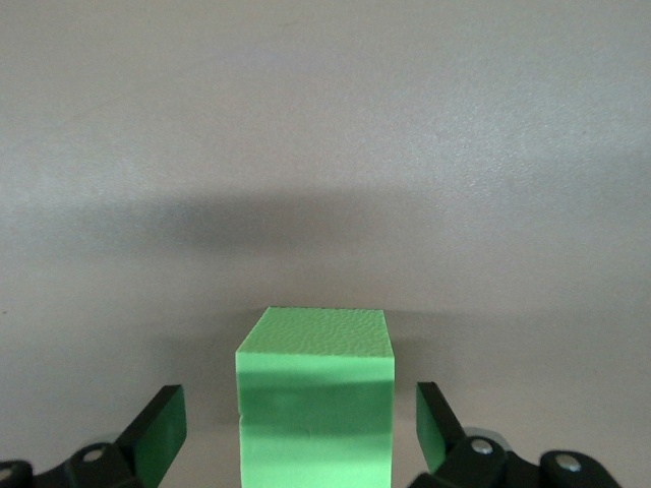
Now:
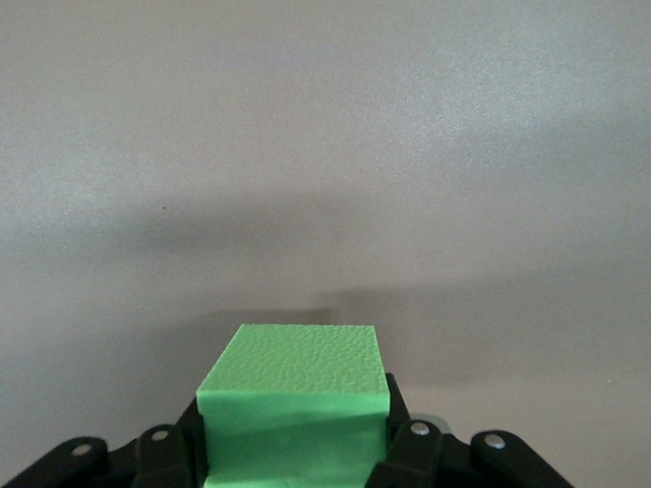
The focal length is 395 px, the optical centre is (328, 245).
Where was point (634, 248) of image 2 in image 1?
[471, 409]
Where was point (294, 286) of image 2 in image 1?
[125, 400]
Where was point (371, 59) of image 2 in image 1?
[205, 194]
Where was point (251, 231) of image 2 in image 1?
[86, 343]
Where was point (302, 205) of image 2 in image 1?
[135, 325]
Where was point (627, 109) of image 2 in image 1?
[464, 270]
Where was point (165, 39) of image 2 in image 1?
[10, 153]
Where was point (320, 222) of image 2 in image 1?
[152, 343]
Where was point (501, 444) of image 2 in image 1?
on the gripper
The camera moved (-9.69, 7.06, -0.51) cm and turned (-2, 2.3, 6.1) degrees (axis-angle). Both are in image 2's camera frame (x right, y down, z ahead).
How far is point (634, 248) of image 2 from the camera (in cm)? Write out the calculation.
Same point in image 1: (471, 409)
Lens distortion: small
With the camera's turn undone = (471, 409) rotated by (2, -2.3, -6.1) degrees = (467, 376)
Shift in x = 467 − 634 = -167 px
Pixels from centre = 467 − 328 = 139 px
Depth = (focal length × move right − pixels from centre × move ahead) / shift = (395 × (-9.69) − 139 × (-0.51)) / (-167) = (-3827.55 − (-70.89)) / (-167) = -3756.66 / (-167) = 22.5 cm
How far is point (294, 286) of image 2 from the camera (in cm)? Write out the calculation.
Same point in image 1: (125, 400)
Lens distortion: small
With the camera's turn undone = (125, 400) rotated by (2, -2.3, -6.1) degrees = (125, 409)
Shift in x = 125 − 294 = -169 px
Pixels from centre = 125 − 328 = -203 px
Depth = (focal length × move right − pixels from centre × move ahead) / shift = (395 × (-9.69) − (-203) × (-0.51)) / (-169) = (-3827.55 − 103.53) / (-169) = -3931.08 / (-169) = 23.3 cm
